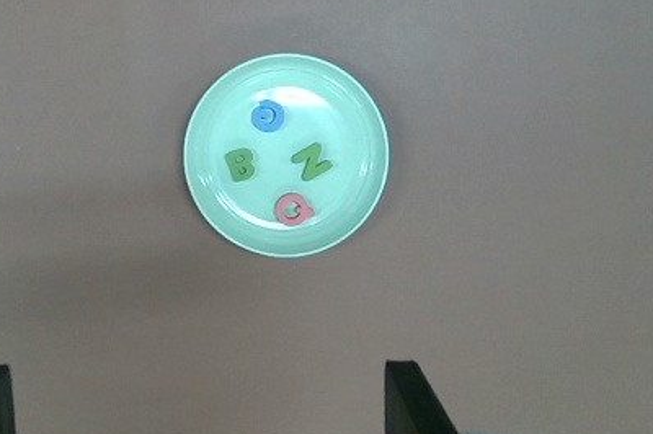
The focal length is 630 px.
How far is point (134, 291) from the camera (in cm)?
65.2
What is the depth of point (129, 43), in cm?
63.3
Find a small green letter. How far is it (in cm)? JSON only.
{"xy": [239, 159], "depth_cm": 63.2}
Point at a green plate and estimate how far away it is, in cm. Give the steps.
Pixel: (286, 157)
Opposite edges: (185, 155), (387, 155)
Size in the image = 387 − 185 = 202 px
Real size ≈ 19.6 cm
Depth = focal length × real size ÷ size in the image = 630 × 19.6 ÷ 202 = 61.1 cm
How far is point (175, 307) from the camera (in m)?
0.652
